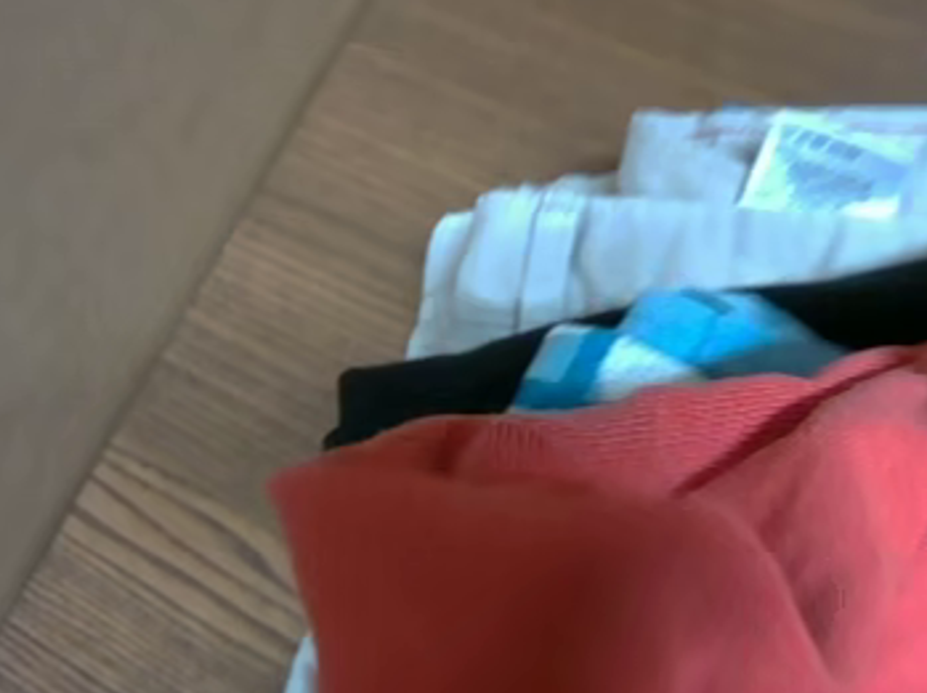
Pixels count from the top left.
Counting only the direction the gripper points, the small white tag is ahead of the jaw tips by 15.1cm.
For the TCP to aim directly at the small white tag, the required in-plane correction is 6.4cm right and 1.5cm up.
Measured left/right from the fingertips, the fabric at [553, 256] sits 0.6cm left.
